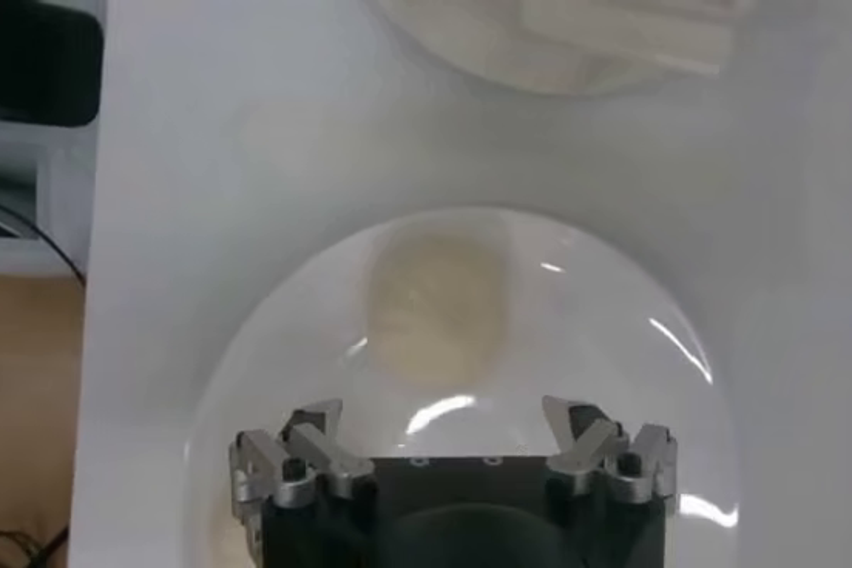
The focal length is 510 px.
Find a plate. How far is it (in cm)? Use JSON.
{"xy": [604, 346], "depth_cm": 30.4}
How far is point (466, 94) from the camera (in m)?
0.312
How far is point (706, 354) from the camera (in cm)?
32.8
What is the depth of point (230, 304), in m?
0.289
